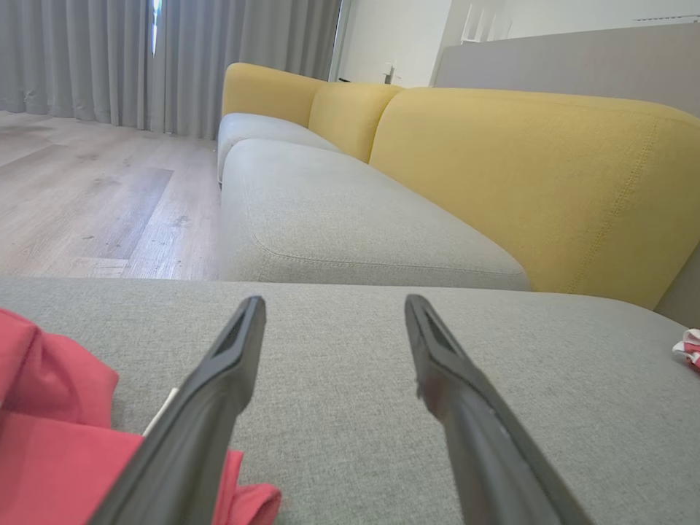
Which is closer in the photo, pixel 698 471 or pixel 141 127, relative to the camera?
pixel 698 471

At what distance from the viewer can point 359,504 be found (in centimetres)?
15.7

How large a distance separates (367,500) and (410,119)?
1316 mm

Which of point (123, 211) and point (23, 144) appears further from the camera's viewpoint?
point (23, 144)

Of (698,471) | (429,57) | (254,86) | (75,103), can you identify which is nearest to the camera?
(698,471)

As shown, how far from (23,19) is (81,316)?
11.845ft

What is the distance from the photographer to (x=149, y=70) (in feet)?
9.369

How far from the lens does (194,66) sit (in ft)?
9.675

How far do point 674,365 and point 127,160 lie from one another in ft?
7.963

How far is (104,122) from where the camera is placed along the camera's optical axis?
2.891 m

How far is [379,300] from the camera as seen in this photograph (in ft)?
1.204

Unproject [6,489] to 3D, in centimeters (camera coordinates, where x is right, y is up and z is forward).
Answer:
(-11.7, -7.8, 10.7)

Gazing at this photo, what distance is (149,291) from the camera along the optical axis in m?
0.294

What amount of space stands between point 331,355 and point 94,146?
8.555 feet

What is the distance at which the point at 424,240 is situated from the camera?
654mm

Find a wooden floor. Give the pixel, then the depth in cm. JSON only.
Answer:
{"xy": [11, 197], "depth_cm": 123.7}

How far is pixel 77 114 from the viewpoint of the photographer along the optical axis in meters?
2.801

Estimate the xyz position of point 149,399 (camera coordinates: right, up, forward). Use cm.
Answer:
(-10.7, -7.4, 18.2)
